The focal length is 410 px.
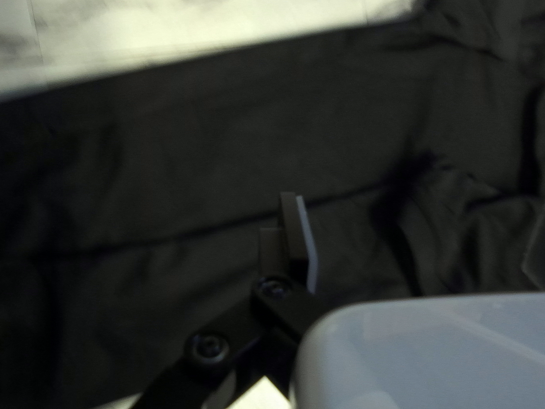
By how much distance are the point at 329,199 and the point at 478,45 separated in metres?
0.22

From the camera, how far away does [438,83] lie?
1.448 ft

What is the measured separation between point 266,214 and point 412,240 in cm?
15.3

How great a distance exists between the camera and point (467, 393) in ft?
0.20

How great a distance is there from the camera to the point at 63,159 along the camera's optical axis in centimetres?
34.3

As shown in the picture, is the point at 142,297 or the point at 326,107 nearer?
the point at 142,297

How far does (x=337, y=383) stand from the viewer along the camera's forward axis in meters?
0.07

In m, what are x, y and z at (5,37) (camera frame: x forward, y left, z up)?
(0.334, 0.226, 0.141)

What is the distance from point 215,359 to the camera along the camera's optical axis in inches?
3.46

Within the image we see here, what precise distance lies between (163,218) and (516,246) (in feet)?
1.20

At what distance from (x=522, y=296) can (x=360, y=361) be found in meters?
0.04

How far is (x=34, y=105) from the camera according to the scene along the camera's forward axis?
333 millimetres

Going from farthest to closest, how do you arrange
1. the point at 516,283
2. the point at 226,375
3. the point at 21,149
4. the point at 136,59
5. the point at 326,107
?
1. the point at 516,283
2. the point at 326,107
3. the point at 136,59
4. the point at 21,149
5. the point at 226,375

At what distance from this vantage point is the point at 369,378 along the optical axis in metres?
0.07

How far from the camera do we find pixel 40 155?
0.34 m

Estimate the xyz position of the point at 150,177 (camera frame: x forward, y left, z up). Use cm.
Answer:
(36.5, 11.1, 2.5)

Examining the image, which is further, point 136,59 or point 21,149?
point 136,59

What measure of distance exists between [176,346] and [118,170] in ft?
0.55

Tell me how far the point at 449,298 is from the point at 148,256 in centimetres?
32.0

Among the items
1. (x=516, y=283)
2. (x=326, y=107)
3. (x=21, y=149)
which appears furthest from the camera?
(x=516, y=283)

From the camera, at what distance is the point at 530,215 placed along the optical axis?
44.5 cm

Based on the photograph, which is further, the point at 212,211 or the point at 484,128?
the point at 484,128

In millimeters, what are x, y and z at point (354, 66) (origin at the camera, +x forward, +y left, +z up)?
(412, -79, 135)
